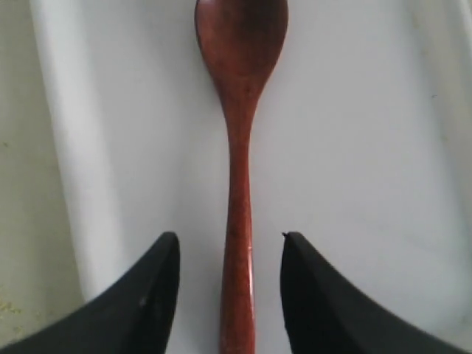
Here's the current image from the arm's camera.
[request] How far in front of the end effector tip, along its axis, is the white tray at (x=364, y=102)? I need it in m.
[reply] ~0.067m
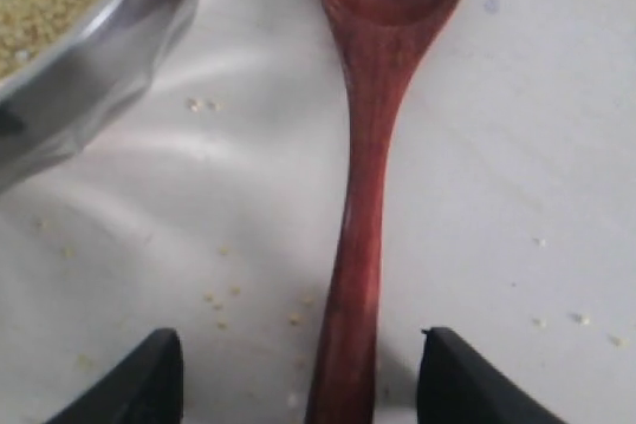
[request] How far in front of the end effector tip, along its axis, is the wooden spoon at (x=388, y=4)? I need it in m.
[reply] ~0.056m
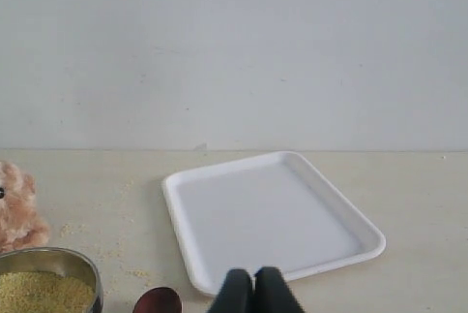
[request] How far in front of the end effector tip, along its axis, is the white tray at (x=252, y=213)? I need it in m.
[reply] ~0.400m
